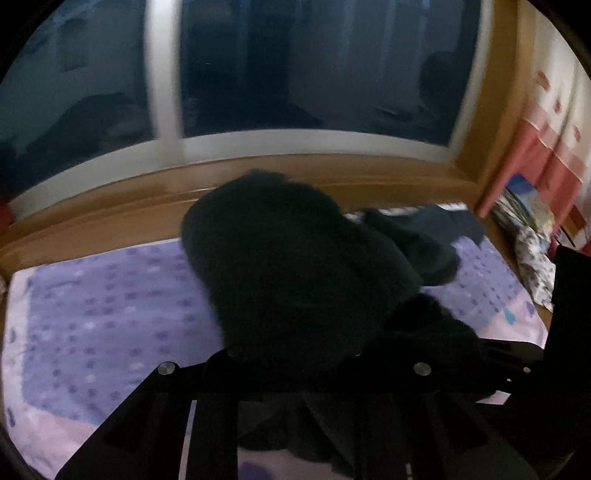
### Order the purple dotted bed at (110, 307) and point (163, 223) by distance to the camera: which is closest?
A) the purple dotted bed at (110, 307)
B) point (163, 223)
A

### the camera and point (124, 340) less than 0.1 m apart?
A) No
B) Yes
A

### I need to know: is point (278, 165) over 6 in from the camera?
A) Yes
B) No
A

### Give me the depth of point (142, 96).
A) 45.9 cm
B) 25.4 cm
B

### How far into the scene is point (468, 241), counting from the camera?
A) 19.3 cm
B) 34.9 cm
B

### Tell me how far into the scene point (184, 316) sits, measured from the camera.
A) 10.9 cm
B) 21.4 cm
B

